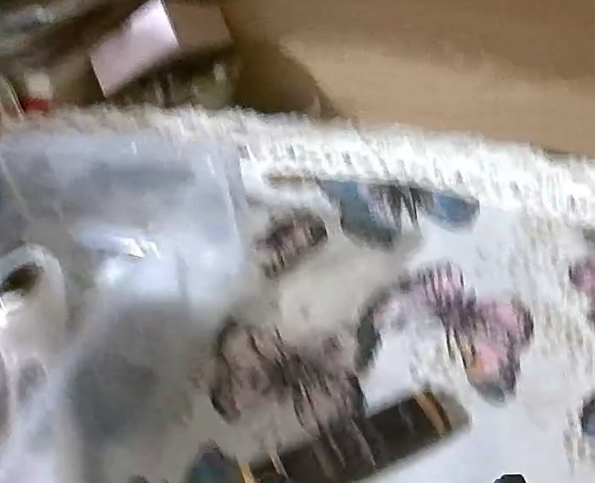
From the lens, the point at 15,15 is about 31.3 cm away.
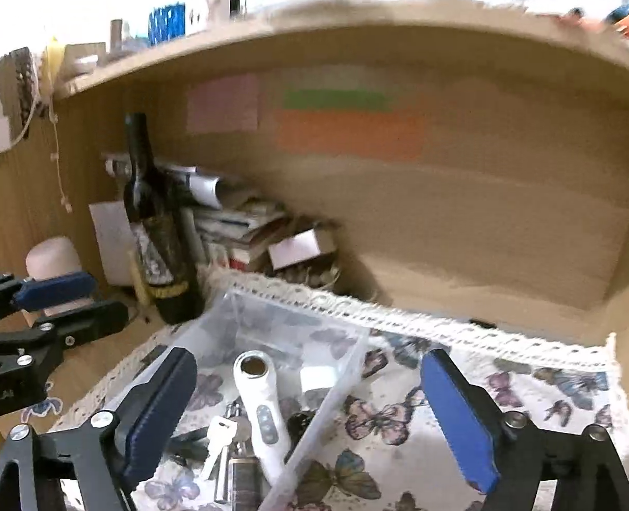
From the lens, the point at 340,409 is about 29.0 cm away.
